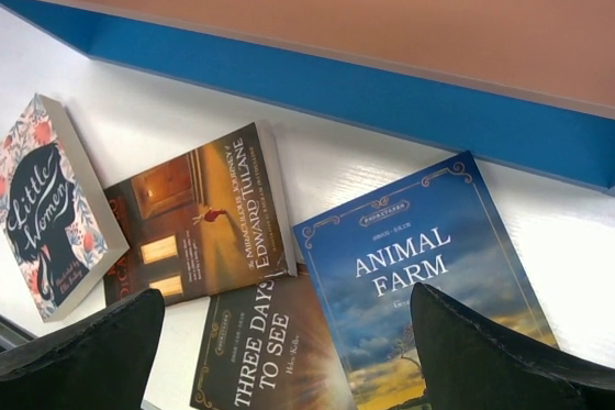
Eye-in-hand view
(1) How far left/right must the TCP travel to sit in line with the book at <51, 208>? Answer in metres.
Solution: 0.238 metres left.
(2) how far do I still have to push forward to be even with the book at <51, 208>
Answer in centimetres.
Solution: Roughly 21.3 centimetres.
